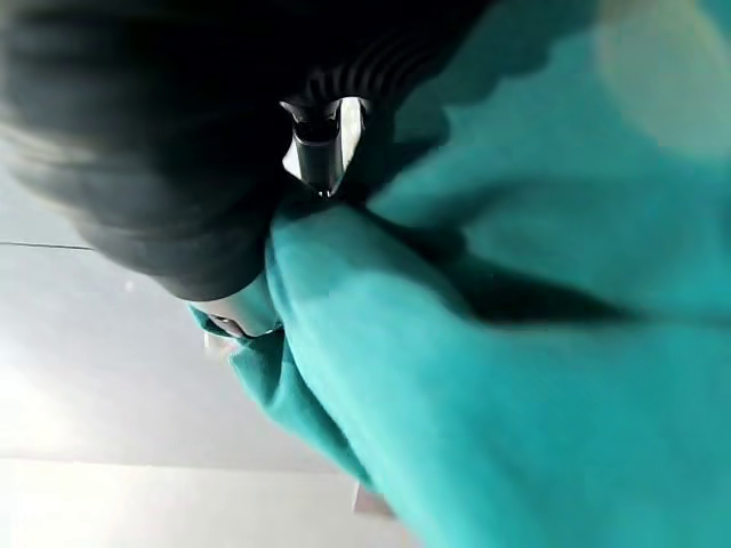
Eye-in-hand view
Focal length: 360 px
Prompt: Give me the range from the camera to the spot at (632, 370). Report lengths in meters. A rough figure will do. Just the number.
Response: 0.07

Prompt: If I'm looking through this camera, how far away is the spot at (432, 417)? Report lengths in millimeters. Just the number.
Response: 69

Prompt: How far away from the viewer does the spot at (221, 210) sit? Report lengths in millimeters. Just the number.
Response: 78

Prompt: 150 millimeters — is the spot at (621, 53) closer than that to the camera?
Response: Yes.

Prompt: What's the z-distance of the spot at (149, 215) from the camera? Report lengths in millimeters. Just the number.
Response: 75

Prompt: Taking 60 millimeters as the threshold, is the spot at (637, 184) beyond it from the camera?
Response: Yes.

